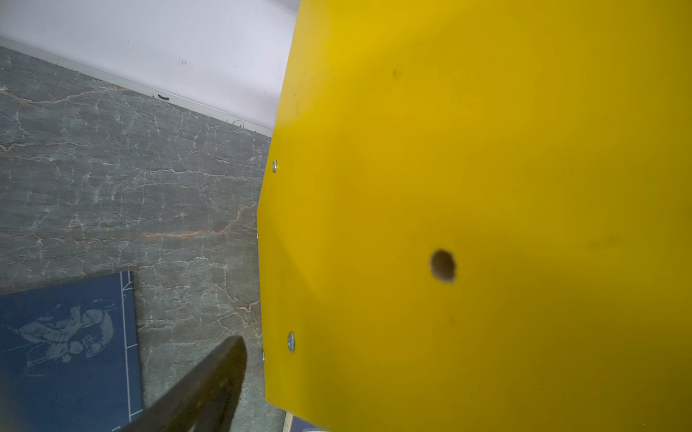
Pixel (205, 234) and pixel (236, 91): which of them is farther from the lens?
pixel (236, 91)

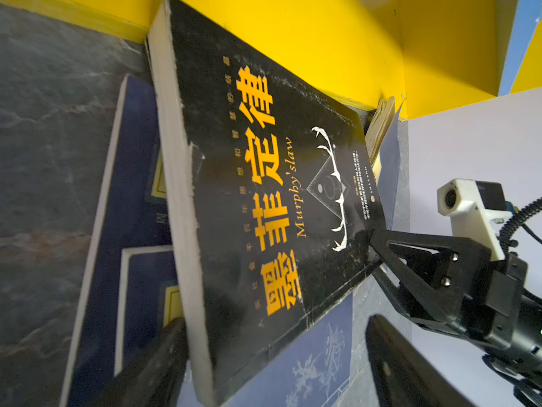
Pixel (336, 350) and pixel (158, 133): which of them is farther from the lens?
pixel (336, 350)

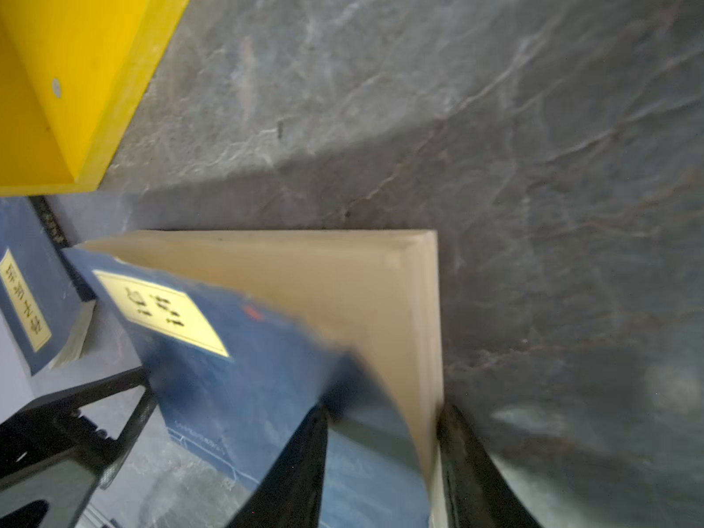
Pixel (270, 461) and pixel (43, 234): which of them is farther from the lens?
pixel (43, 234)

